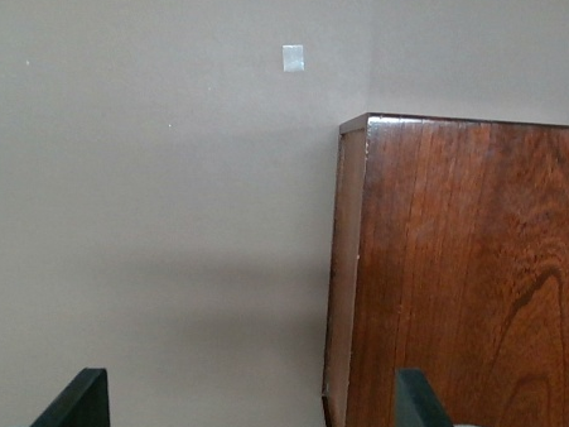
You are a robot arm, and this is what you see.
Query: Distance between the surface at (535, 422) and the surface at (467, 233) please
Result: 171 millimetres
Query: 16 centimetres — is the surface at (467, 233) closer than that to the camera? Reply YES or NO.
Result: NO
